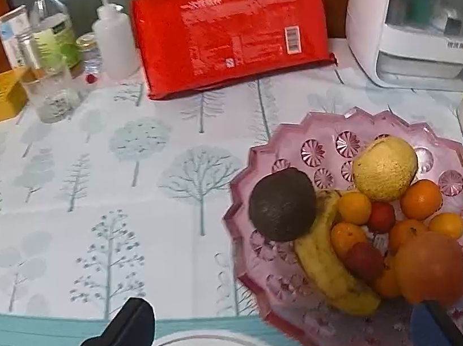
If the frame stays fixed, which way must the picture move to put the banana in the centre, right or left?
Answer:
Left
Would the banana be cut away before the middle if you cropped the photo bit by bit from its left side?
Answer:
No
